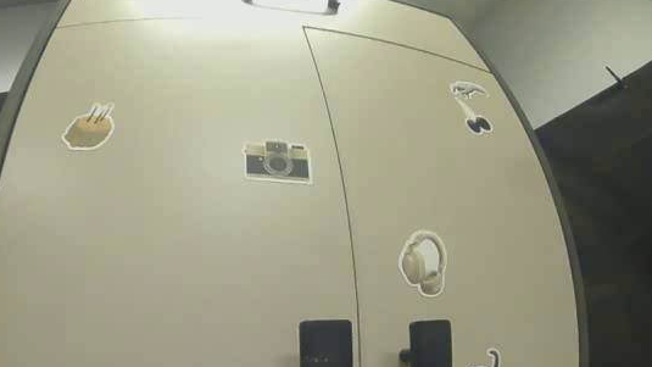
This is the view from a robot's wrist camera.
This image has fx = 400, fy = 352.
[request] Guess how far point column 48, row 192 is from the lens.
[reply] The depth is 0.217 m.
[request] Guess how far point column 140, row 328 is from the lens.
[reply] The depth is 0.192 m.
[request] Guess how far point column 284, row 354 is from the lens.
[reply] The depth is 0.213 m.
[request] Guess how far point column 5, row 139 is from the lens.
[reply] The depth is 0.228 m.
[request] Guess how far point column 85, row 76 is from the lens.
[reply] The depth is 0.284 m.
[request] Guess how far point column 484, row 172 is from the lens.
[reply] The depth is 0.365 m.
